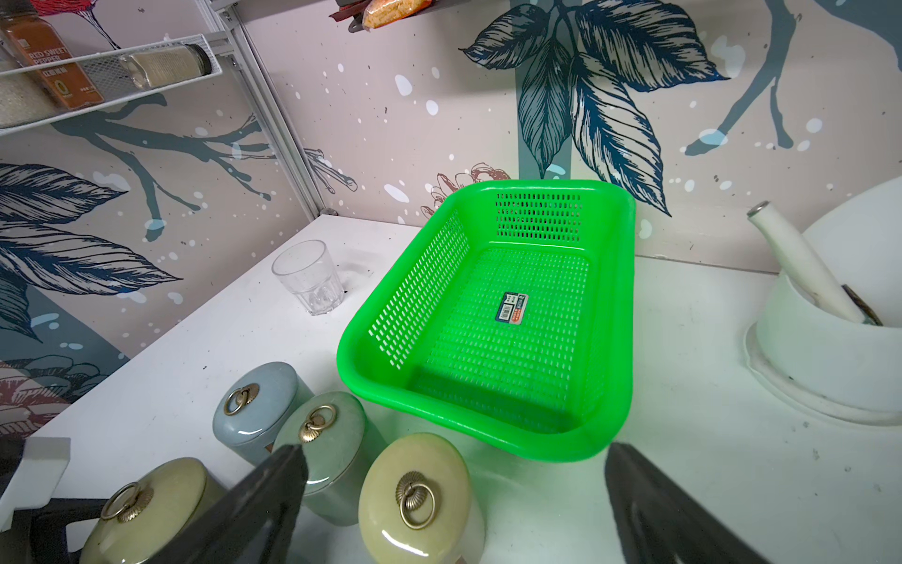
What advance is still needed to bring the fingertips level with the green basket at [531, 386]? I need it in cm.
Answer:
20.0cm
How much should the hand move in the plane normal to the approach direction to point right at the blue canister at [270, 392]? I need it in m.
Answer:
Left by 0.174m, down by 0.135m
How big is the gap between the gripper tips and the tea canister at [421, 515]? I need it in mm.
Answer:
137mm
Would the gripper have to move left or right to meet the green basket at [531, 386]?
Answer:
Right
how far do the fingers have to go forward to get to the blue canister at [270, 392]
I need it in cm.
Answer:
15.9cm
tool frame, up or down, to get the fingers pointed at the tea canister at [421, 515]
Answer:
Down
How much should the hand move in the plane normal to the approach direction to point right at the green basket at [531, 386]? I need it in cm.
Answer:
Right by 8.4cm, down by 16.6cm
